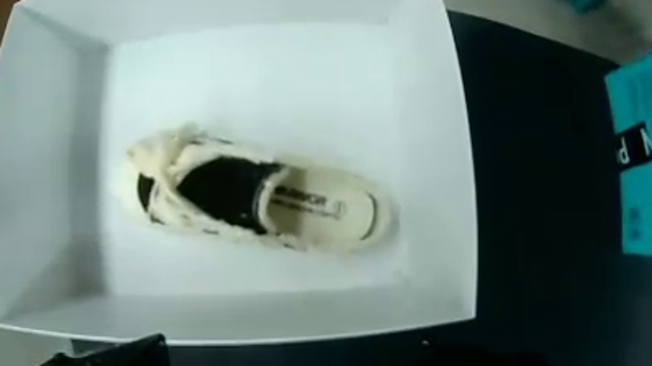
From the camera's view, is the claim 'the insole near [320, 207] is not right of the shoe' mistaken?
yes
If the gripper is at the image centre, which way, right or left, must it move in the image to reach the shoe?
left
